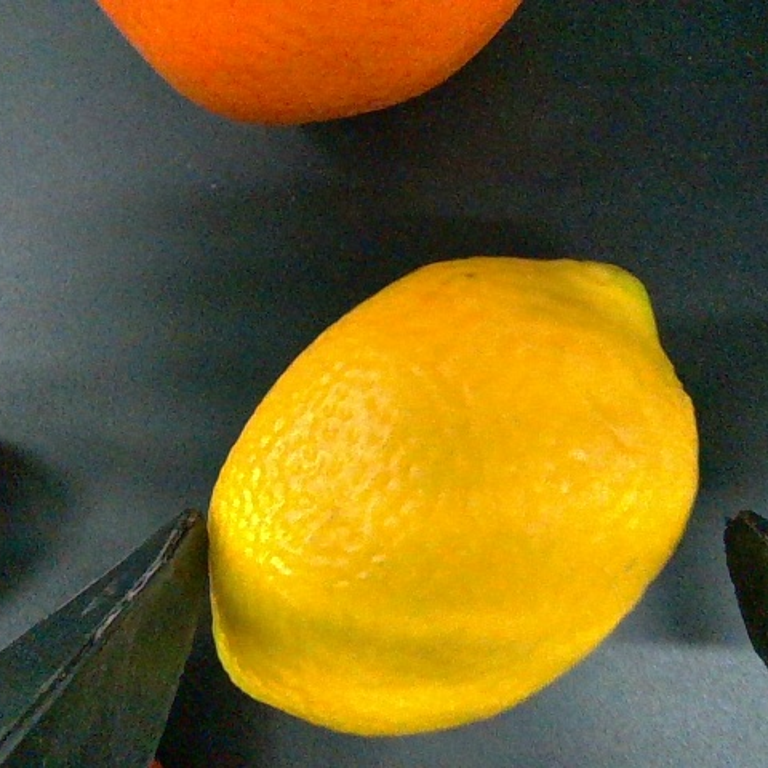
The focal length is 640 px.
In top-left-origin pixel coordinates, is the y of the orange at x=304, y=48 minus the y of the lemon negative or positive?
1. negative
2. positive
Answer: 1. negative
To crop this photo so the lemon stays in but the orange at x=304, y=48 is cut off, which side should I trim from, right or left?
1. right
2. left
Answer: 2. left
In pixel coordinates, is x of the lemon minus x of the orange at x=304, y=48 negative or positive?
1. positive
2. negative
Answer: 1. positive
